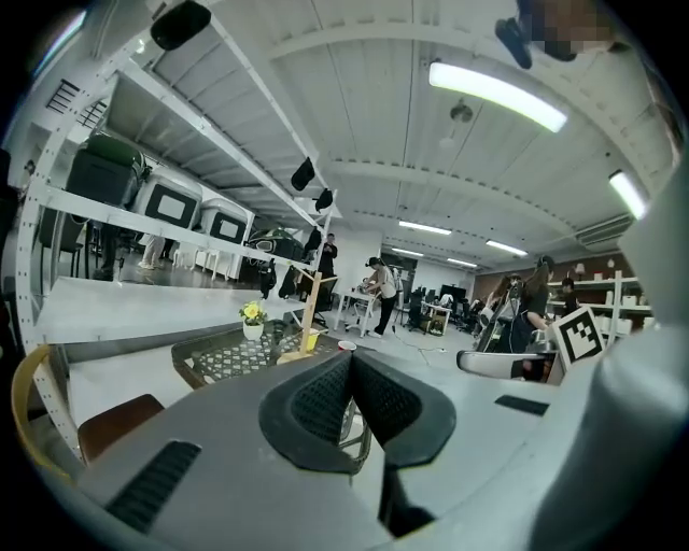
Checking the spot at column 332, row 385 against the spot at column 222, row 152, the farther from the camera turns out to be the spot at column 222, row 152.
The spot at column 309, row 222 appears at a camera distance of 143.0 cm.
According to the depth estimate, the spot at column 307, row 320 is 51.7 cm from the camera.
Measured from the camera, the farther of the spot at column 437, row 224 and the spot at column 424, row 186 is the spot at column 437, row 224.
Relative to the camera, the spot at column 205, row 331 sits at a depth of 59.2 cm.
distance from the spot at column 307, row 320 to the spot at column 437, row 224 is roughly 436.1 cm
